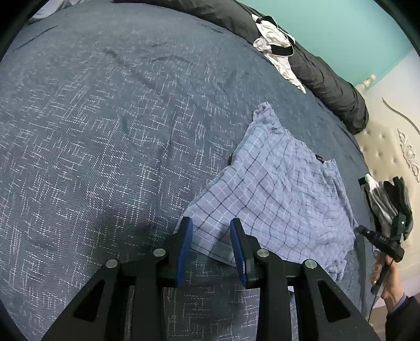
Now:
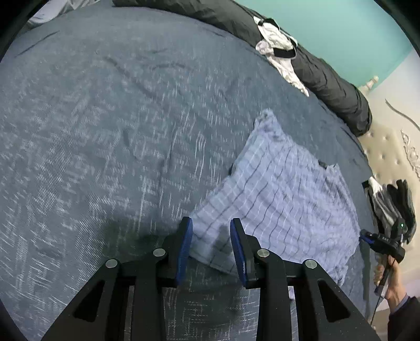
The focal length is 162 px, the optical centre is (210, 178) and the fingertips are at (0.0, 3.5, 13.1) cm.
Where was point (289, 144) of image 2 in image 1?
[287, 137]
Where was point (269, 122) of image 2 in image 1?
[267, 114]
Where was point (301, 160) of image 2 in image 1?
[299, 153]
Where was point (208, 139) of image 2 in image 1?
[207, 129]
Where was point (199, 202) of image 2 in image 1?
[199, 191]
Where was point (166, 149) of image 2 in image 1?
[165, 137]
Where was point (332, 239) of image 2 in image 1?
[331, 232]
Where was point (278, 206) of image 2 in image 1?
[278, 197]
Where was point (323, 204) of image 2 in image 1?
[321, 198]
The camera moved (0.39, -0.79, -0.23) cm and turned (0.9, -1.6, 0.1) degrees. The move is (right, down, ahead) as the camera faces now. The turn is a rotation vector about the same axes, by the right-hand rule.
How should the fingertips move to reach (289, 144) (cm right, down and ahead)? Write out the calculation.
Same point in image 1: (287, 137)
Lens distortion: too large to triangulate
Estimated depth: about 23.5 cm
Right of the camera: about 12.7 cm
Down from the camera: about -5.5 cm
From the fingertips = (right, down, depth) - fingertips = (12.7, -5.5, 23.5) - (0.0, 3.5, 13.1) = (12.7, -9.0, 10.4) cm
If I closed now, would that point be between the fingertips? no
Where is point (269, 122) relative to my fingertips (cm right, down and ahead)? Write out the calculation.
Same point in image 1: (267, 114)
Lens distortion: too large to triangulate
Estimated depth: about 22.9 cm
Right of the camera: about 9.1 cm
Down from the camera: about -8.6 cm
From the fingertips = (right, down, depth) - fingertips = (9.1, -8.6, 22.9) - (0.0, 3.5, 13.1) = (9.1, -12.1, 9.8) cm
If I closed now, would that point be between the fingertips? no
